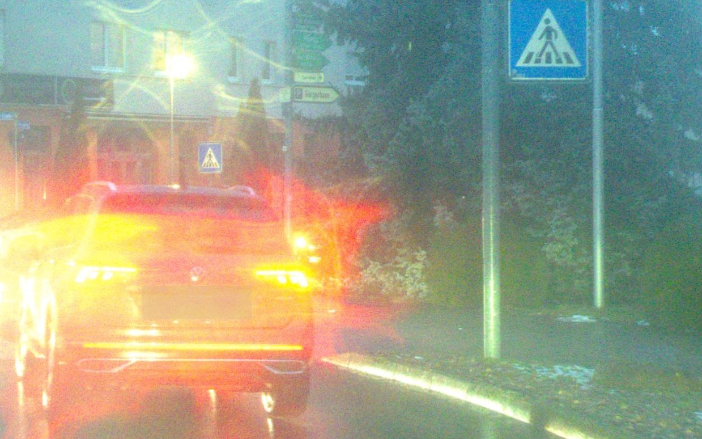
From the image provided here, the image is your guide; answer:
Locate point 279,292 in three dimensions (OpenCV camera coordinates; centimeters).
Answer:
(-47, 48, 1269)

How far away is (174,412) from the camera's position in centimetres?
1252

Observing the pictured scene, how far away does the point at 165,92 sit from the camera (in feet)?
174

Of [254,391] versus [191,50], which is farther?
[191,50]

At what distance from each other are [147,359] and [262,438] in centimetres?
89

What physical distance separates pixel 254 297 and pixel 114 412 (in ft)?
3.77

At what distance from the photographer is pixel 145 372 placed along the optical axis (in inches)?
491

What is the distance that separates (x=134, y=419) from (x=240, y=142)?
124 ft

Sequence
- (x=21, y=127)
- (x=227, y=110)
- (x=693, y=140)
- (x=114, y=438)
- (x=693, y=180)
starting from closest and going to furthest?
(x=114, y=438), (x=693, y=140), (x=693, y=180), (x=21, y=127), (x=227, y=110)

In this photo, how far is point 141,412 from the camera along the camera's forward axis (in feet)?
40.7

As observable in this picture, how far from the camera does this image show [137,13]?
51895mm

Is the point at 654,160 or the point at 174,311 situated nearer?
the point at 174,311

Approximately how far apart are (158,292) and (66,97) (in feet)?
122

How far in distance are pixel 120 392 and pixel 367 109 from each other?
1825 centimetres

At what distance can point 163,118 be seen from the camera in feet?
173

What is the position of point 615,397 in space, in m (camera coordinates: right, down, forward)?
(2.05, 1.37, 14.99)

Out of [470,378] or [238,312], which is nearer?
[238,312]

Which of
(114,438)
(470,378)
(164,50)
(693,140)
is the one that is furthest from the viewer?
(164,50)

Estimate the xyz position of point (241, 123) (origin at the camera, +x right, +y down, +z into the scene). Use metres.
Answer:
(-2.82, -2.44, 49.94)

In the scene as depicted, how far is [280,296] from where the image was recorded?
41.5 feet

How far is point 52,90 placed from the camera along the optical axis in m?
45.5

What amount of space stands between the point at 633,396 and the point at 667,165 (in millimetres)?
13523

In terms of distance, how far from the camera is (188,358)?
1247 centimetres
